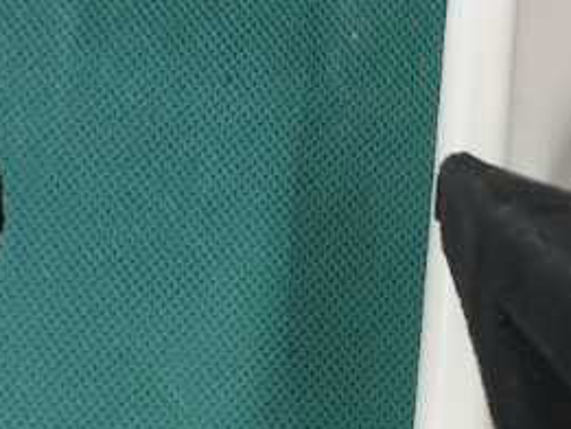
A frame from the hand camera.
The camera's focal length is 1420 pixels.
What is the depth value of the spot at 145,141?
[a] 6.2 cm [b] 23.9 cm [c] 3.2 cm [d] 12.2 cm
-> [b] 23.9 cm
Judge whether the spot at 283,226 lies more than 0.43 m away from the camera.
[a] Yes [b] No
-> [b] No
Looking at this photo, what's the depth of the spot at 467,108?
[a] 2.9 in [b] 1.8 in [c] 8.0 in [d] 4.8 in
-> [c] 8.0 in
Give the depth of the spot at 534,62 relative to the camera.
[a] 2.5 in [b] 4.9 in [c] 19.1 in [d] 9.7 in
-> [d] 9.7 in
